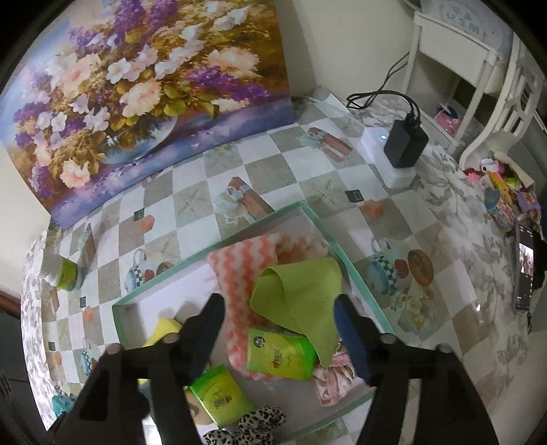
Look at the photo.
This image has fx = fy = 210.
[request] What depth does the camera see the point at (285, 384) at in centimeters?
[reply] 19.4 centimetres
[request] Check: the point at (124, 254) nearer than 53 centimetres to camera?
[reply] Yes
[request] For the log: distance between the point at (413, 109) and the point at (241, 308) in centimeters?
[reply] 31.3 centimetres
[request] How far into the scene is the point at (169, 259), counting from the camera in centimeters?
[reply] 26.9 centimetres
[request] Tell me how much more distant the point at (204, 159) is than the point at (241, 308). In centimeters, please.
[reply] 14.9 centimetres
